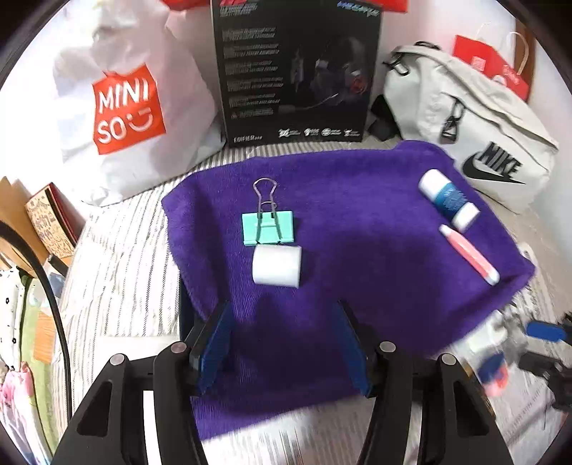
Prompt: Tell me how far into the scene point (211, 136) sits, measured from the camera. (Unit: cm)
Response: It's roughly 26.0 cm from the lens.

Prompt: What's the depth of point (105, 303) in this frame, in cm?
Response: It's 15.9 cm away.

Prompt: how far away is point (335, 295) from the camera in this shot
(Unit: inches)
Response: 6.2 in, roughly.

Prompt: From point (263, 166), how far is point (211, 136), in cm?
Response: Around 11.8 cm.

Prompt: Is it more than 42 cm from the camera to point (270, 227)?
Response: No.

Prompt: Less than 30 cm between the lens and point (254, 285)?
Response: Yes.

